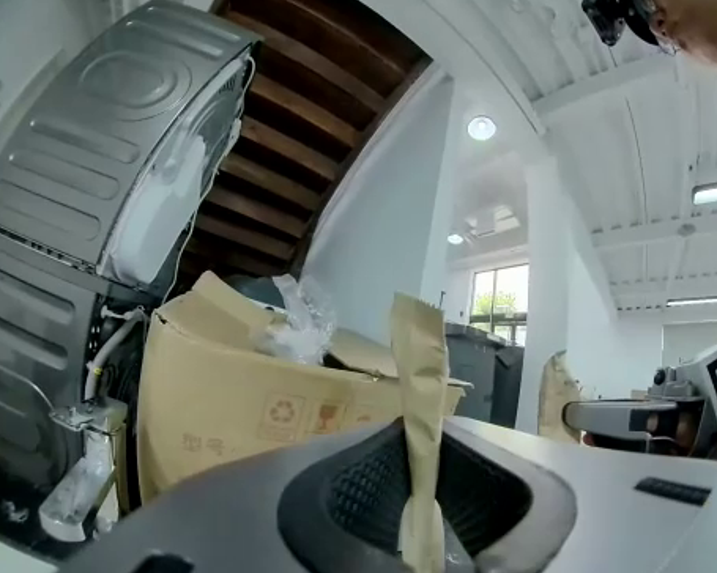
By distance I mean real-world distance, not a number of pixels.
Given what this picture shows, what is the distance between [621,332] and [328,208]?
6.759 meters

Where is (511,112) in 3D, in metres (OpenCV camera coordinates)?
(0.879, -1.118, 1.107)

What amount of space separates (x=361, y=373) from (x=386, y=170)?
4.339 ft

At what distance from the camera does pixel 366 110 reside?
1369 millimetres

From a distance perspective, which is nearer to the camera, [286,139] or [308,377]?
[308,377]

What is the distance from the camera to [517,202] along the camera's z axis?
2.720m

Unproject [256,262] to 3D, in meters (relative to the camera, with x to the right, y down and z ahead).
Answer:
(-0.928, -0.224, 2.159)

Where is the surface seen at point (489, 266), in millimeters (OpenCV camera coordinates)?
(2136, -357, 3537)

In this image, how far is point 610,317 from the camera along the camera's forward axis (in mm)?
3601

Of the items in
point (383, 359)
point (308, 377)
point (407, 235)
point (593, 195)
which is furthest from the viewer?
point (593, 195)

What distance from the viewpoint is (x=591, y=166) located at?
4.450ft

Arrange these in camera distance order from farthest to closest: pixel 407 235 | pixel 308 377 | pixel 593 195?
pixel 593 195, pixel 407 235, pixel 308 377

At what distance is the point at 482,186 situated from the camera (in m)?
2.866

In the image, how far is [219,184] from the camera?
169.1 centimetres

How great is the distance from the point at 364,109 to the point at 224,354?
64.31 inches

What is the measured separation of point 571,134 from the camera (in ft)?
4.038

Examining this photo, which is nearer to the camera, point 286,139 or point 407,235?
point 407,235

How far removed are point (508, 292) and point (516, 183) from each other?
5.548 ft

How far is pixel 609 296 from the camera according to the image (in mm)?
3032

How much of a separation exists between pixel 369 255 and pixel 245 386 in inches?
37.05

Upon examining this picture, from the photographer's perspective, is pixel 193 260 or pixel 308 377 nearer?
pixel 308 377

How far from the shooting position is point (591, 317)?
373.5cm

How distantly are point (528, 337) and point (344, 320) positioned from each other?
102.9 cm
